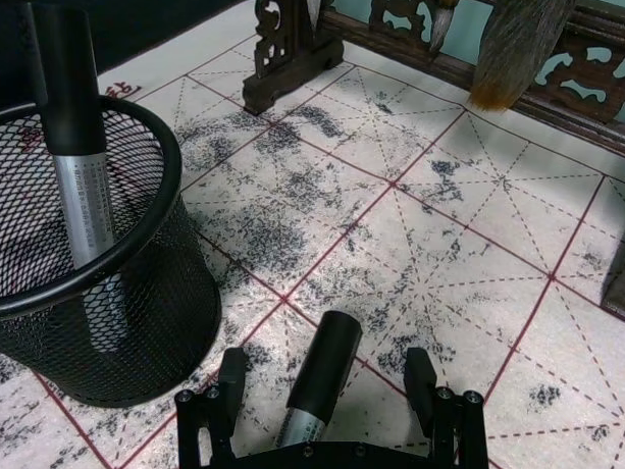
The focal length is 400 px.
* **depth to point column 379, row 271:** 21 cm
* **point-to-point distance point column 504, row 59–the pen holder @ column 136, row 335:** 19 cm
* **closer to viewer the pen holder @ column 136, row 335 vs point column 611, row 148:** The pen holder @ column 136, row 335
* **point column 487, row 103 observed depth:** 20 cm
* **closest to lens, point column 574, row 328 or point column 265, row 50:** Point column 574, row 328
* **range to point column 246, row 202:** 24 cm
